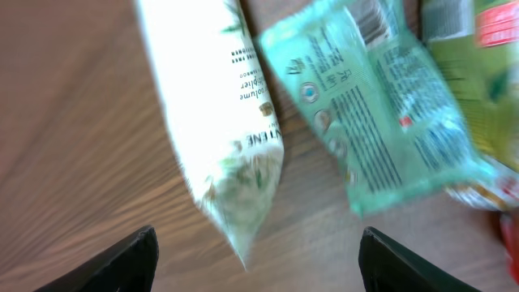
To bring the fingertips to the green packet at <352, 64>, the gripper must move 5 cm to the right, 5 cm up and 7 cm forward.
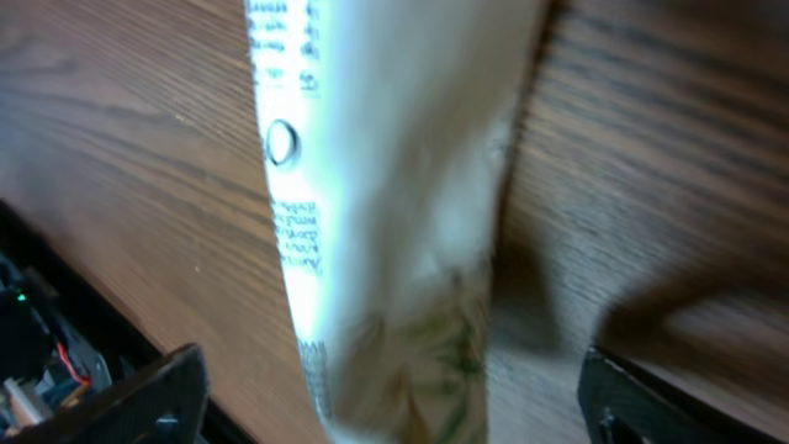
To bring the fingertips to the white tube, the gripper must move 0 cm to the right, 7 cm up and 0 cm forward.
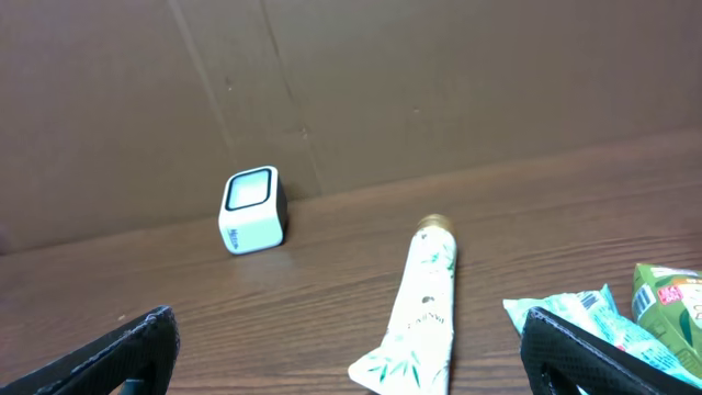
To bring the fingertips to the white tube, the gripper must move 4 cm to the right, 15 cm down and 11 cm forward.
